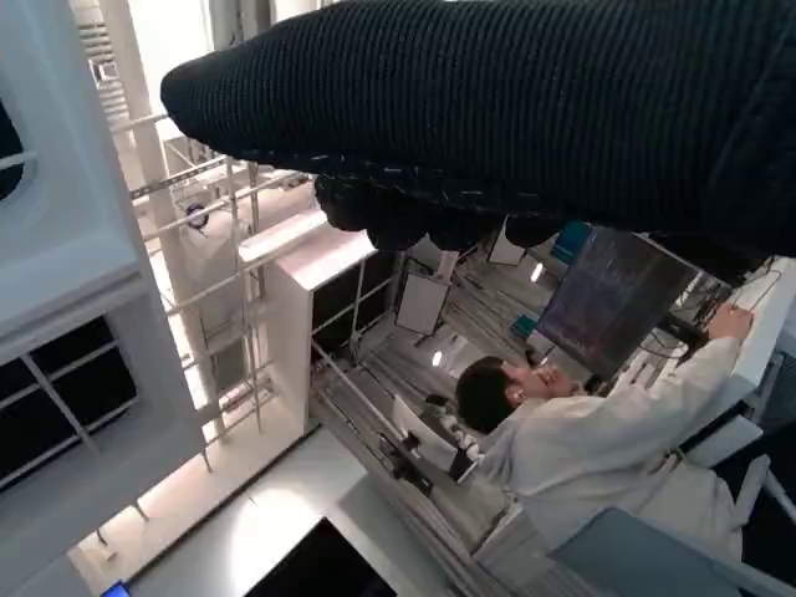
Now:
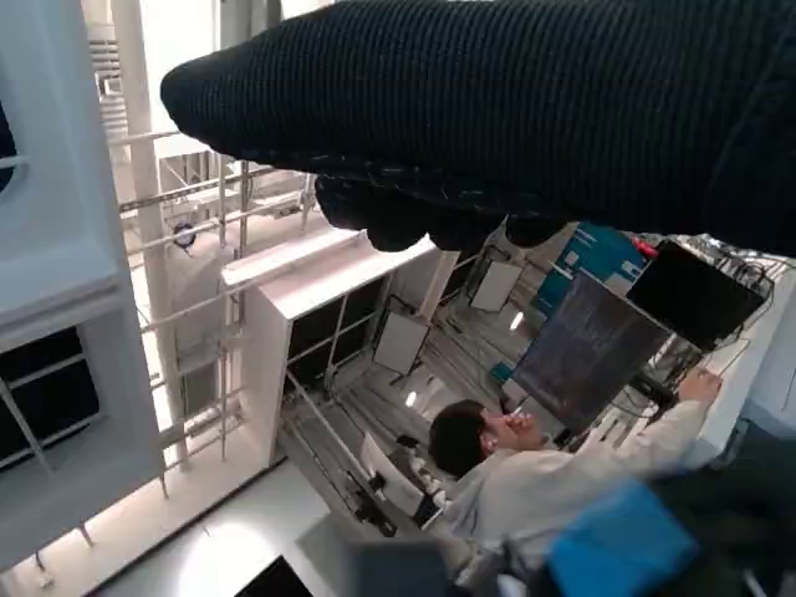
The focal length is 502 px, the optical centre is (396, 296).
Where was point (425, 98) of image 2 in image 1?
on the gripper
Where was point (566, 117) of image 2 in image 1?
on the gripper
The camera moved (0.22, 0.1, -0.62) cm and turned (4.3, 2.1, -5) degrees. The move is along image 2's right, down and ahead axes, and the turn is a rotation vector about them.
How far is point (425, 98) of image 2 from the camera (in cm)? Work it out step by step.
Same point in image 1: it moves with the camera, so can't triangulate
Depth by eye ~ 6.5 cm
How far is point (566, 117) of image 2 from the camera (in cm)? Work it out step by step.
Same point in image 1: it moves with the camera, so can't triangulate
Depth by eye ~ 5.9 cm
